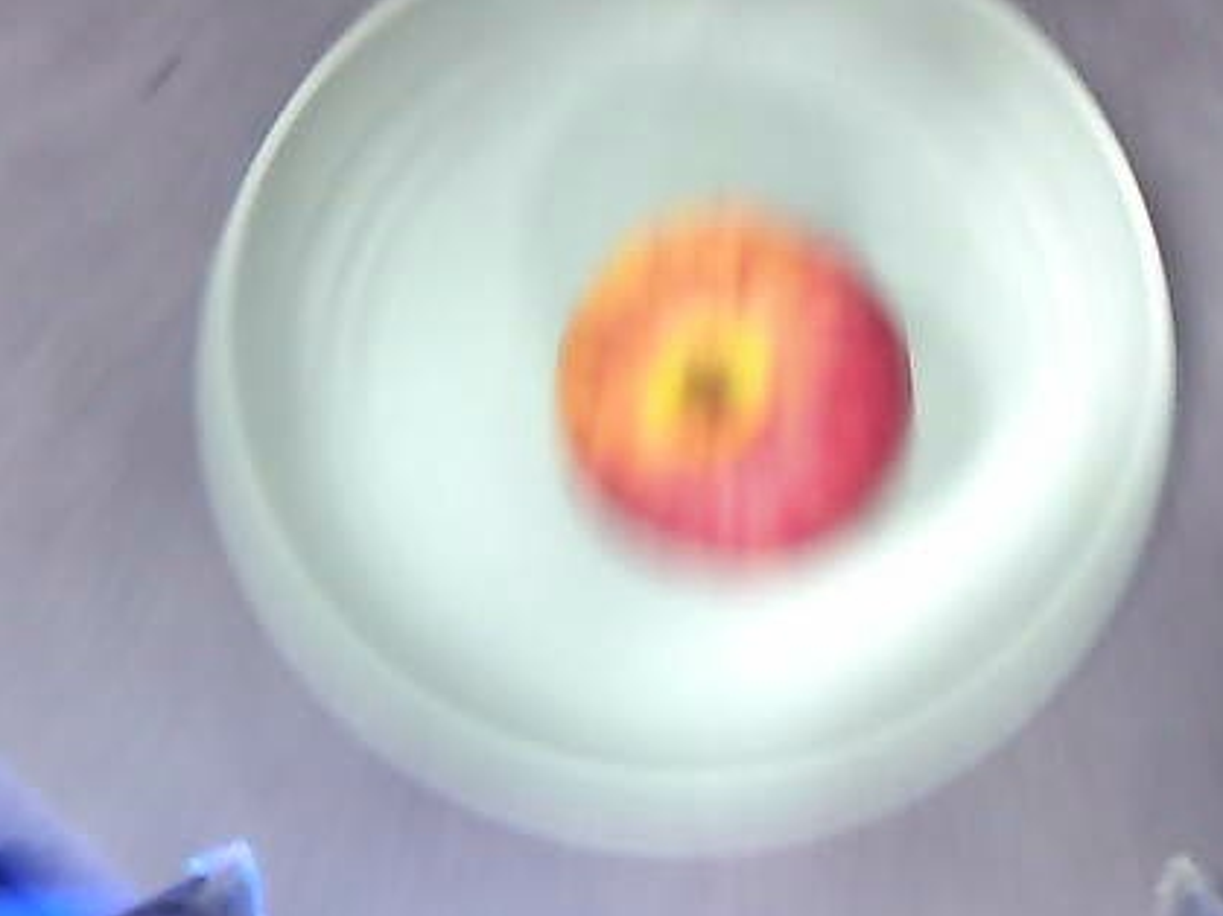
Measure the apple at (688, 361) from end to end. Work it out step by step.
Real size ≈ 6.3 cm
Edge pixels: (578, 306), (891, 463)
Size in the image = sqrt((891 - 578)^2 + (463 - 306)^2) = 350 px
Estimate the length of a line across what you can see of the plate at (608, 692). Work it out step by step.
Real size ≈ 21.5 cm
Edge pixels: (199, 399), (1171, 399)
Size in the image = 1171 - 199 = 972 px
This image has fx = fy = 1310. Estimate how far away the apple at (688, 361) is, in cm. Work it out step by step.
Distance = focal length * real size / size in the image = 1310 * 6.3 / 350 = 23.6 cm
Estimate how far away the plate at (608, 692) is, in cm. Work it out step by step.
Distance = focal length * real size / size in the image = 1310 * 21.5 / 972 = 29.0 cm
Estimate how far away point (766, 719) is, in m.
0.290
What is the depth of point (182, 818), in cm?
30.1
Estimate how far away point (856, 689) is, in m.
0.290
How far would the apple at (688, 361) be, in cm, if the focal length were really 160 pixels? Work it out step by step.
Distance = focal length * real size / size in the image = 160 * 6.3 / 350 = 2.9 cm
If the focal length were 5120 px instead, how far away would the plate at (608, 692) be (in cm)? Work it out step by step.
Distance = focal length * real size / size in the image = 5120 * 21.5 / 972 = 113.3 cm
